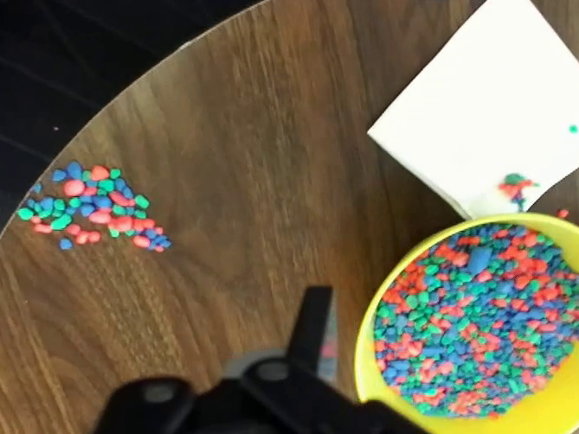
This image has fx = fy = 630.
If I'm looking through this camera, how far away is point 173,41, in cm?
~138.9 centimeters
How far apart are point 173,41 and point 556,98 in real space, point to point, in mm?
~1122 millimeters
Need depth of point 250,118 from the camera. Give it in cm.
~37.5 centimeters
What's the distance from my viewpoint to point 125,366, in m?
~0.419 meters
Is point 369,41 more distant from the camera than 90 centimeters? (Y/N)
N
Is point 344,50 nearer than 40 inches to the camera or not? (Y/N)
Y
